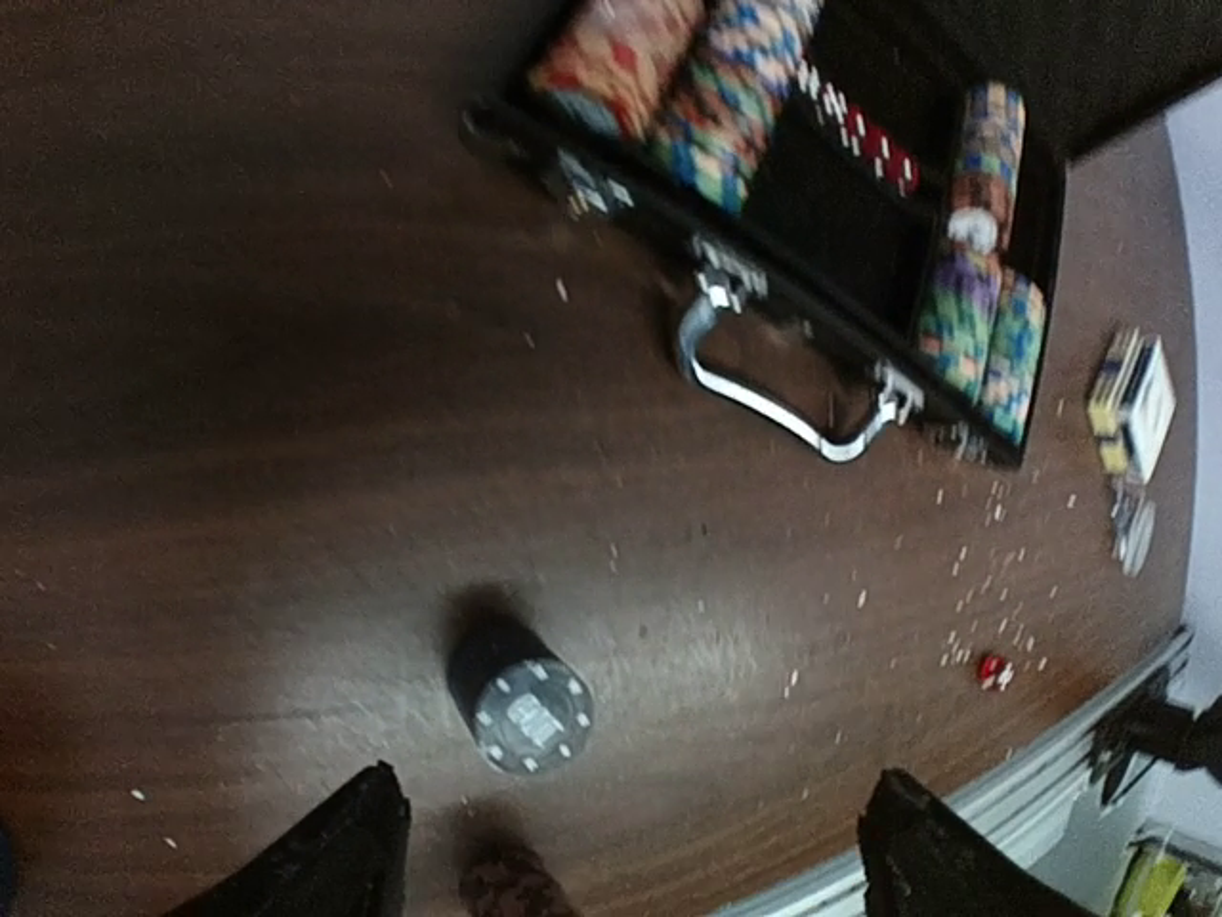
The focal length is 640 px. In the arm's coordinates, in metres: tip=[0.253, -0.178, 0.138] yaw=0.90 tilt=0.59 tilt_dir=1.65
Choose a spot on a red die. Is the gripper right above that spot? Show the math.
Red die: pixel (995, 673)
Where the gripper would land: (466, 620)
Gap right in the image ~ 0.313 m
Gap up in the image ~ -0.077 m
Image right, in the arm's axes = (cos(yaw), sin(yaw)) = (cos(0.90), sin(0.90)) = (0.622, 0.783)
Image up, in the arm's axes = (-sin(yaw), cos(yaw)) = (-0.783, 0.622)
Move = gap right * image right + gap up * image up = 0.313 * (0.622, 0.783) + (-0.077) * (-0.783, 0.622) = (0.255, 0.197) m
Goal = tip + move = (0.253, -0.178) + (0.255, 0.197) = (0.508, 0.019) m
Distance to move = sqrt(0.255**2 + 0.197**2) = 0.322 m
Lined up (within 0.02 m)? 0.322 >= 0.02, so no
